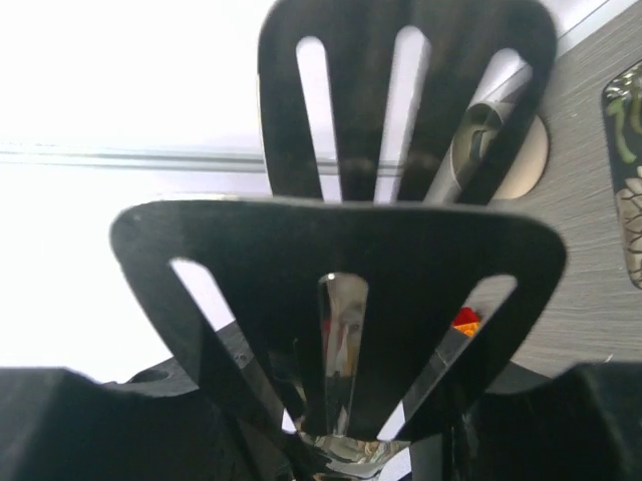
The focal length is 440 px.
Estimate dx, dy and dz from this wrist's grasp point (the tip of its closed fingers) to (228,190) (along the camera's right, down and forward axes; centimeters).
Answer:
(-18.5, -11.6, 70.7)

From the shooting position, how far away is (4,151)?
0.806 metres

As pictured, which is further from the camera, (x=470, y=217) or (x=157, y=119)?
(x=157, y=119)

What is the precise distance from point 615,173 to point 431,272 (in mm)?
395

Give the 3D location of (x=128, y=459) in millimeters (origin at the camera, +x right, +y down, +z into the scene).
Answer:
(-14, 17, 33)

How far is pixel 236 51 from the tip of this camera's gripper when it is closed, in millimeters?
471

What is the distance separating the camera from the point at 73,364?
0.770 meters

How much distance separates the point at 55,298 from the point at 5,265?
100mm

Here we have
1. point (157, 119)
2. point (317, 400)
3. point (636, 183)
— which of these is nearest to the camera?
point (317, 400)

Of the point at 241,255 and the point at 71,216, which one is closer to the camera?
the point at 241,255

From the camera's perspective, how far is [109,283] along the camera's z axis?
31.40 inches

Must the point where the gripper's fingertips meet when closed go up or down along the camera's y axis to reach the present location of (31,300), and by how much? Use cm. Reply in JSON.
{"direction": "down", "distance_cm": 8.3}

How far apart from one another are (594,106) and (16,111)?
0.809 metres

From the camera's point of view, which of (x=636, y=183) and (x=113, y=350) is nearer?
(x=636, y=183)

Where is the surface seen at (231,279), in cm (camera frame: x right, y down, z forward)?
(-1.3, 0.6, 6.4)

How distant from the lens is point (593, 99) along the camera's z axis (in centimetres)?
41.6

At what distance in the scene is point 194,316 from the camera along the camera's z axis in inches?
2.67

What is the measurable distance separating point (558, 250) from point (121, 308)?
83.8 cm

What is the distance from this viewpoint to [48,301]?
0.779m

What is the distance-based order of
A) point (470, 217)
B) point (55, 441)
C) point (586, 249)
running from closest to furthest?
point (55, 441) < point (470, 217) < point (586, 249)

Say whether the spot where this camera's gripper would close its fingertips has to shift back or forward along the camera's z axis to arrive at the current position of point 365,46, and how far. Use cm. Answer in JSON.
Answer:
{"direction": "back", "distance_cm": 7.0}

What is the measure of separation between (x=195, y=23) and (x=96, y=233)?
0.474m

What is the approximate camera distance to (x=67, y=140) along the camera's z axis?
2.655 ft

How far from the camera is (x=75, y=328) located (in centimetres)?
77.9

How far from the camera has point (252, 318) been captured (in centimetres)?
7.0

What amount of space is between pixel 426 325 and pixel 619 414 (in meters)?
0.040

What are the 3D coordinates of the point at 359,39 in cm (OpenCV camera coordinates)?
(0.7, -3.6, 7.8)
